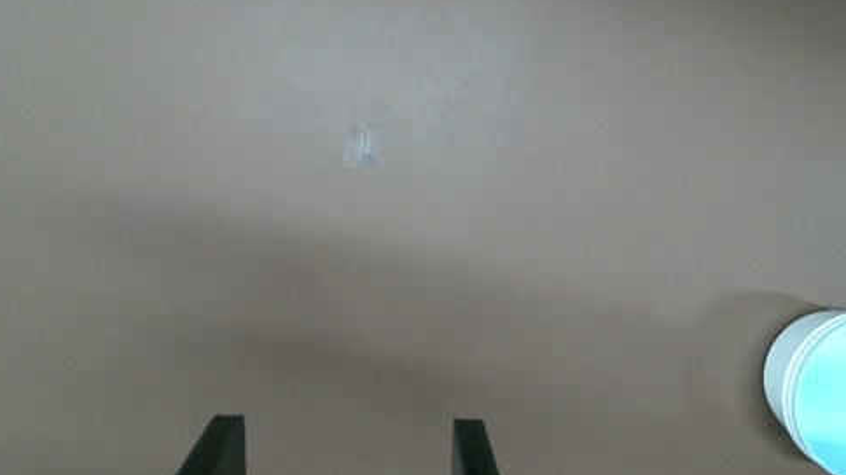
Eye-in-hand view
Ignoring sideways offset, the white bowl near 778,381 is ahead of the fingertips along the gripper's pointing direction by 31.6 centimeters.
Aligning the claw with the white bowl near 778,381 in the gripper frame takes 29.2 centimeters to the right and 10.0 centimeters down.
